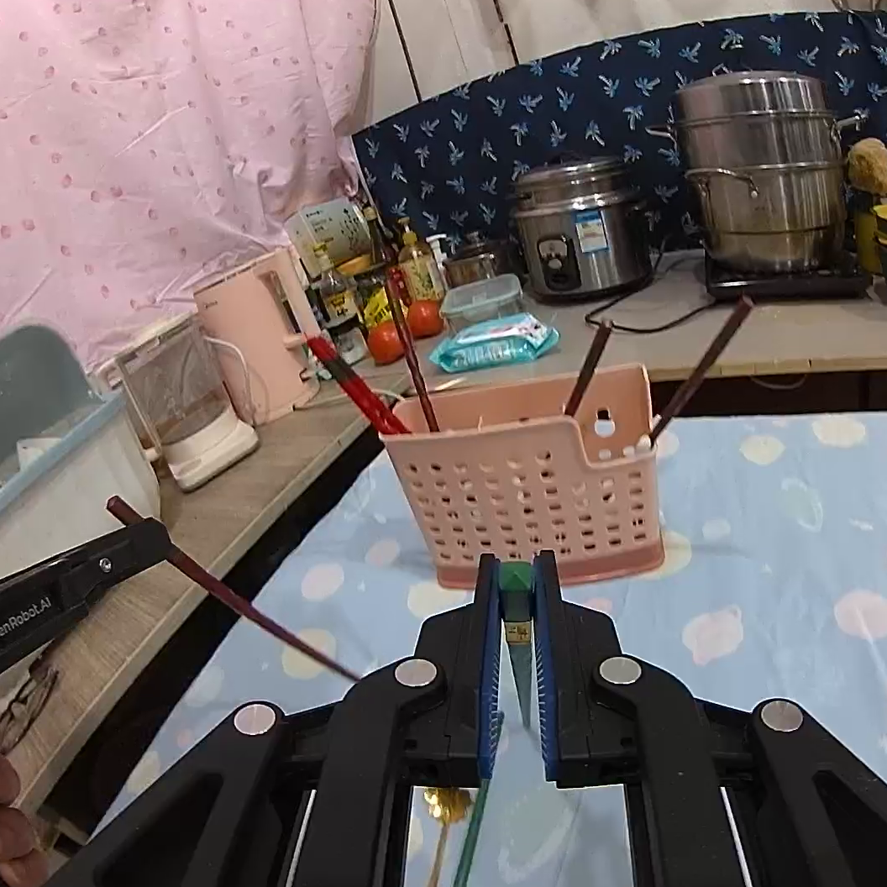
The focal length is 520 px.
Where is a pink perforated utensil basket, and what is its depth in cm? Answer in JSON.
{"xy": [513, 478], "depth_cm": 34.9}
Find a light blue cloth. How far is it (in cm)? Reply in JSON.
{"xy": [849, 565], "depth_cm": 32.4}
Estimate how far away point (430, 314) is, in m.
0.990
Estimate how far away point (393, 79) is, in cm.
113.7
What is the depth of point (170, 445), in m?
0.631
